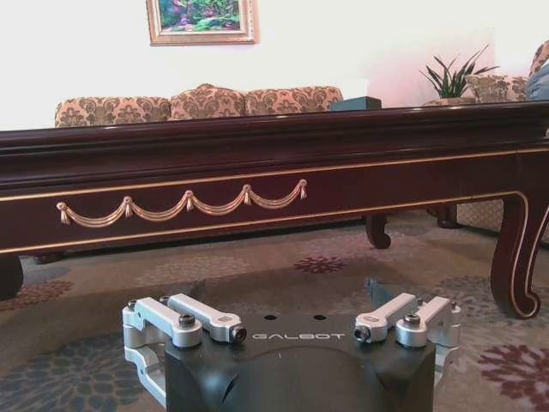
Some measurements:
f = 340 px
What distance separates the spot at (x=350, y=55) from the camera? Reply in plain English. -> Estimated at 2.76 metres.
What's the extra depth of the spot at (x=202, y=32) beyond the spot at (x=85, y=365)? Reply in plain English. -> 1.76 metres behind.
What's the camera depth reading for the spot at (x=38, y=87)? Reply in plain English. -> Around 2.40 metres.
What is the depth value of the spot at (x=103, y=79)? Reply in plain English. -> 2.47 metres.
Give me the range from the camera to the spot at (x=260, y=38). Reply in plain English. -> I'd say 2.63 metres.
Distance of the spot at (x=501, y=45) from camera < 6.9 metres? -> yes
